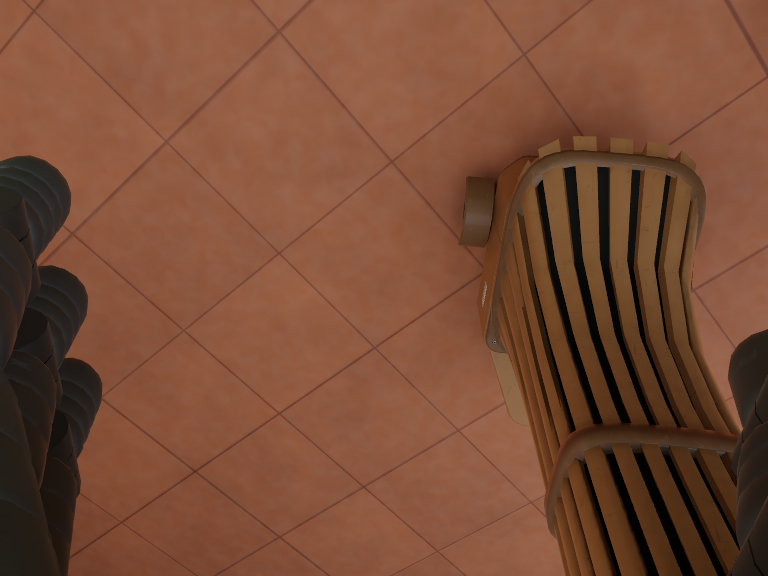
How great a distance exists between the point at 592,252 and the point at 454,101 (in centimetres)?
45.7

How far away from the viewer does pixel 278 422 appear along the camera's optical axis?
69.10 inches

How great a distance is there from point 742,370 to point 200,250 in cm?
147.6

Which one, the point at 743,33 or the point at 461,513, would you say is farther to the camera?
the point at 461,513

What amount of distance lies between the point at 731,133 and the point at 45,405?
4.857 feet

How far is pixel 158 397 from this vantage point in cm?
173.2

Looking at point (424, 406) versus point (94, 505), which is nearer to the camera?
point (424, 406)

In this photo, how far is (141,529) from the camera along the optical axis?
6.517 ft

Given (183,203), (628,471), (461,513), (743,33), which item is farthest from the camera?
(461,513)

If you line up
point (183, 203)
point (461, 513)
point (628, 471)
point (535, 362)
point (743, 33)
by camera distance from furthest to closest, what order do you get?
point (461, 513), point (183, 203), point (743, 33), point (535, 362), point (628, 471)

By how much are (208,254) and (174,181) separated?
0.185 metres

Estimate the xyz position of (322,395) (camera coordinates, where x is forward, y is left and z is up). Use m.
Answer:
(1.704, 0.161, -0.281)

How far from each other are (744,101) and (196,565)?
6.435ft

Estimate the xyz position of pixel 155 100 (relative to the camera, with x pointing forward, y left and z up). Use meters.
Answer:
(1.349, 0.473, 0.388)

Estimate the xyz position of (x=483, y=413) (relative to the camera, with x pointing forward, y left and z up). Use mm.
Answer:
(1708, -261, -329)

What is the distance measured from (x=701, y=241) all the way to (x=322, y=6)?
951mm

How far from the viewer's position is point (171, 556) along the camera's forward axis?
2.041 m

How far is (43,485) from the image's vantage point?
0.369ft

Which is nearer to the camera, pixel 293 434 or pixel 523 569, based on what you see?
pixel 293 434

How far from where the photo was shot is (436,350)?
5.310 ft

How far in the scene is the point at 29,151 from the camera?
4.642 feet

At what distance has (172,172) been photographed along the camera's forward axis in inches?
56.04

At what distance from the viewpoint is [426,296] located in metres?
1.545
